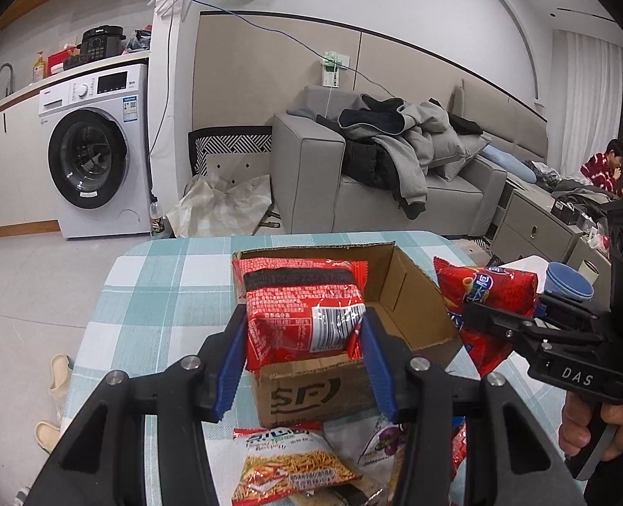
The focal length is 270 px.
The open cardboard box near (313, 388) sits 18.5 cm from the camera.
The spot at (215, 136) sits 162.0 cm from the camera.
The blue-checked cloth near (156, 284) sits 36.8 cm from the camera.
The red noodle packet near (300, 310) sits 11.6 cm from the camera.
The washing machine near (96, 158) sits 103.0 cm from the camera.
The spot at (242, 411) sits 24.1 cm from the camera.
